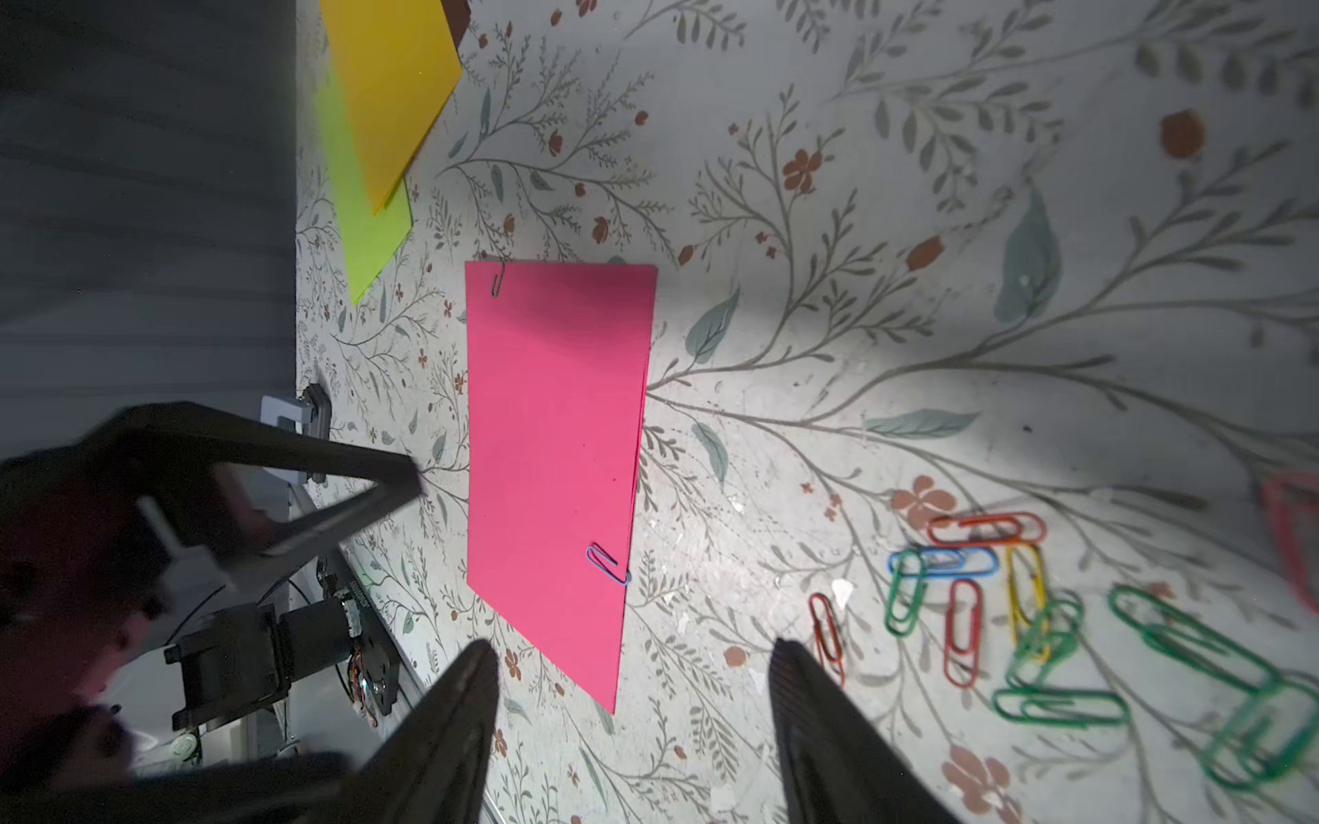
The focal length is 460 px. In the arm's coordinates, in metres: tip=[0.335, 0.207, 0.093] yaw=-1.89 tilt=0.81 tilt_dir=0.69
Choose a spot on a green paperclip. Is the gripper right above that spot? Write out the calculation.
Green paperclip: at (900, 625)
Going straight down, the gripper lands at: (809, 547)
Gap right in the picture ≈ 0.028 m
Gap up in the picture ≈ -0.016 m
Picture right, in the arm's axes = (cos(yaw), sin(yaw)) = (cos(-1.89), sin(-1.89)) = (-0.314, -0.949)
Picture up, in the arm's axes = (-sin(yaw), cos(yaw)) = (0.949, -0.314)
Move = gap right · picture right + gap up · picture up = 0.028 · (-0.314, -0.949) + (-0.016) · (0.949, -0.314) = (-0.024, -0.022) m
Goal = tip + move = (0.335, 0.207) + (-0.024, -0.022) = (0.311, 0.185) m
Length of the move = √((-0.024)² + (-0.022)²) = 0.033 m
Lined up (within 0.02 m)? 0.033 ≥ 0.02, so no
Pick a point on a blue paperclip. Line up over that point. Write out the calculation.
Blue paperclip: at (945, 559)
Going straight down, the gripper lands at: (809, 547)
Gap right in the picture ≈ 0.040 m
Gap up in the picture ≈ 0.007 m (measured parallel to the ground, though from here the point appears below the landing spot)
Picture right, in the arm's axes = (cos(yaw), sin(yaw)) = (cos(-1.89), sin(-1.89)) = (-0.314, -0.949)
Picture up, in the arm's axes = (-sin(yaw), cos(yaw)) = (0.949, -0.314)
Move = gap right · picture right + gap up · picture up = 0.040 · (-0.314, -0.949) + 0.007 · (0.949, -0.314) = (-0.006, -0.040) m
Goal = tip + move = (0.335, 0.207) + (-0.006, -0.040) = (0.329, 0.167) m
Length of the move = √((-0.006)² + (-0.040)²) = 0.040 m
Lined up to begin with (within 0.02 m)? 0.040 ≥ 0.02, so no
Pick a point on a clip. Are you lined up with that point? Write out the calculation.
Clip: at (968, 650)
Going straight down, the gripper lands at: (809, 547)
Gap right in the picture ≈ 0.046 m
Gap up in the picture ≈ -0.015 m
Picture right, in the arm's axes = (cos(yaw), sin(yaw)) = (cos(-1.89), sin(-1.89)) = (-0.314, -0.949)
Picture up, in the arm's axes = (-sin(yaw), cos(yaw)) = (0.949, -0.314)
Move = gap right · picture right + gap up · picture up = 0.046 · (-0.314, -0.949) + (-0.015) · (0.949, -0.314) = (-0.029, -0.039) m
Goal = tip + move = (0.335, 0.207) + (-0.029, -0.039) = (0.306, 0.168) m
Length of the move = √((-0.029)² + (-0.039)²) = 0.049 m
Lined up (within 0.02 m)? 0.049 ≥ 0.02, so no
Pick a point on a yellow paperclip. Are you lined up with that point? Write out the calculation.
Yellow paperclip: at (1019, 619)
Going straight down, the gripper lands at: (809, 547)
Gap right in the picture ≈ 0.057 m
Gap up in the picture ≈ -0.004 m
Picture right, in the arm's axes = (cos(yaw), sin(yaw)) = (cos(-1.89), sin(-1.89)) = (-0.314, -0.949)
Picture up, in the arm's axes = (-sin(yaw), cos(yaw)) = (0.949, -0.314)
Move = gap right · picture right + gap up · picture up = 0.057 · (-0.314, -0.949) + (-0.004) · (0.949, -0.314) = (-0.022, -0.053) m
Goal = tip + move = (0.335, 0.207) + (-0.022, -0.053) = (0.313, 0.154) m
Length of the move = √((-0.022)² + (-0.053)²) = 0.057 m
Lined up (within 0.02 m)? 0.057 ≥ 0.02, so no
